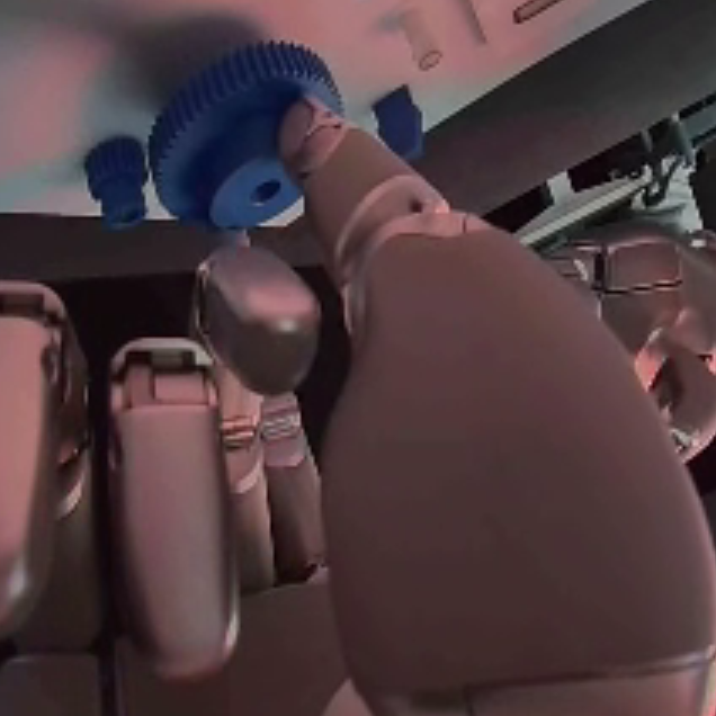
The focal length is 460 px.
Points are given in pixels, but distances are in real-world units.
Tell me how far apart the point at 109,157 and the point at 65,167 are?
0.74 inches

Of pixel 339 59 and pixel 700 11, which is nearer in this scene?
pixel 339 59

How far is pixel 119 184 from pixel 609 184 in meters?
1.60

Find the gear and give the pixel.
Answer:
(241,133)

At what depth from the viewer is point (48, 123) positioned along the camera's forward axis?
0.362ft

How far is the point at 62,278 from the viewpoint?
226mm

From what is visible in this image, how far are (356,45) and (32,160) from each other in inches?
4.61

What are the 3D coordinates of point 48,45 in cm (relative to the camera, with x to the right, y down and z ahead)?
(-7.7, -6.1, 8.6)

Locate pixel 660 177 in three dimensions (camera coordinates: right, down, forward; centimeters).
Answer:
(98.3, -45.0, 123.9)

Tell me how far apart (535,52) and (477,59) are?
33mm

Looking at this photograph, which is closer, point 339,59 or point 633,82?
point 339,59

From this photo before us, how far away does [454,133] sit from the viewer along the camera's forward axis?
274mm

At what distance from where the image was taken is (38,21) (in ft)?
0.26

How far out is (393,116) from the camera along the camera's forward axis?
0.19 metres

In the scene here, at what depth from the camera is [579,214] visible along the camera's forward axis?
1414mm

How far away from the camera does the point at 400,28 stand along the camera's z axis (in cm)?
14.8

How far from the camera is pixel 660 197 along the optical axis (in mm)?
1266

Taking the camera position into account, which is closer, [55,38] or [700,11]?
[55,38]
